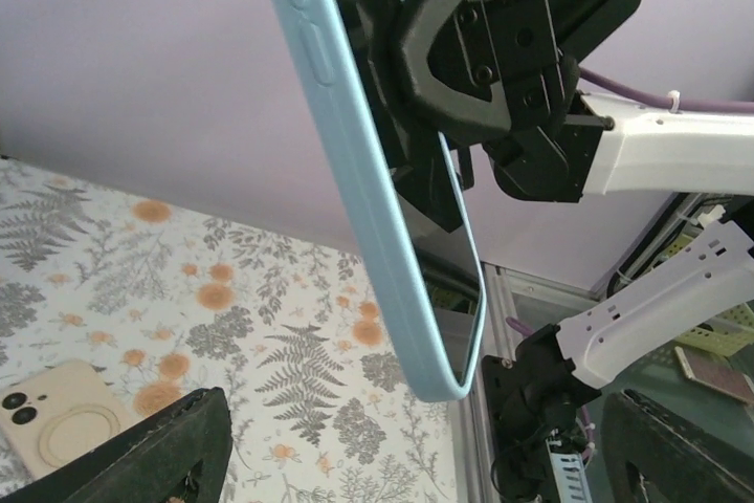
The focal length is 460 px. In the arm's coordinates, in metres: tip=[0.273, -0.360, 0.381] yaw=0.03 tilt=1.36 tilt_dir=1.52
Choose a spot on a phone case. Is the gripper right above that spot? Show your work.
Phone case: at (381, 241)
Where the gripper would land: below the image
Offset right in the image ≈ -0.016 m
Offset up in the image ≈ 0.025 m
Image right, in the arm's axes = (cos(yaw), sin(yaw)) = (cos(0.03), sin(0.03)) = (1.000, 0.030)
Image up, in the arm's axes = (-sin(yaw), cos(yaw)) = (-0.030, 1.000)
Move = offset right × image right + offset up × image up = -0.016 × (1.000, 0.030) + 0.025 × (-0.030, 1.000) = (-0.017, 0.025) m
Goal = tip + move = (0.273, -0.360) + (-0.017, 0.025) = (0.256, -0.335) m
Length of the move = √((-0.017)² + 0.025²) = 0.030 m
Lined up (within 0.02 m)? 0.030 ≥ 0.02, so no
